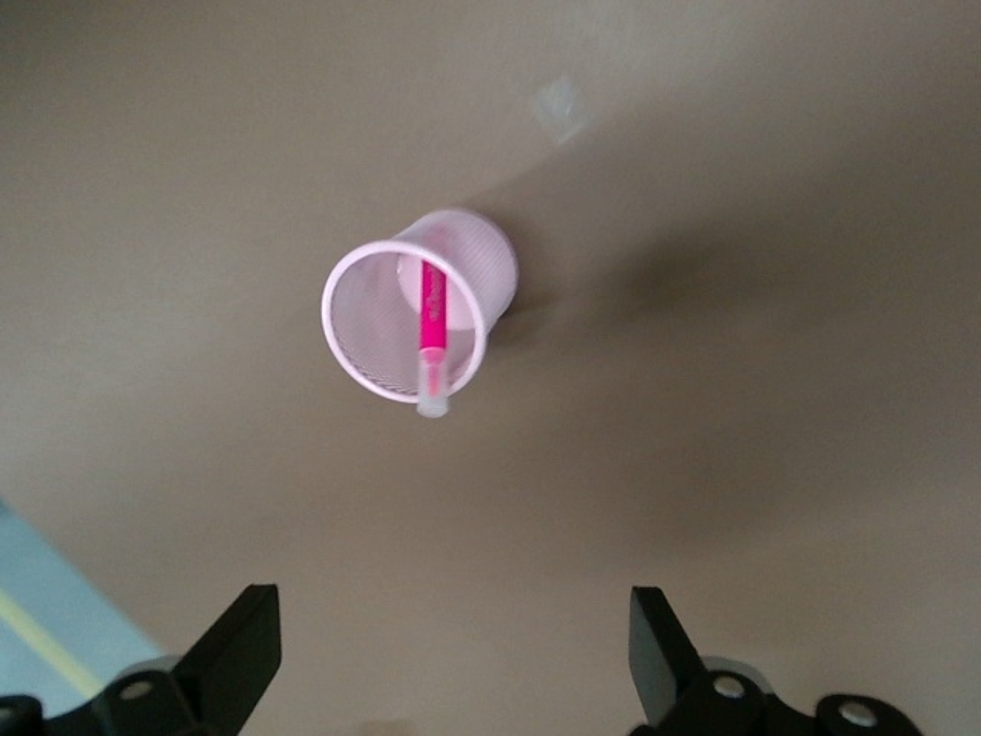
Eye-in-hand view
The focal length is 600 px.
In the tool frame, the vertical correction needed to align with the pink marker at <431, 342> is 6.6 centimeters up.
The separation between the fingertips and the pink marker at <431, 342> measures 16.4 centimeters.
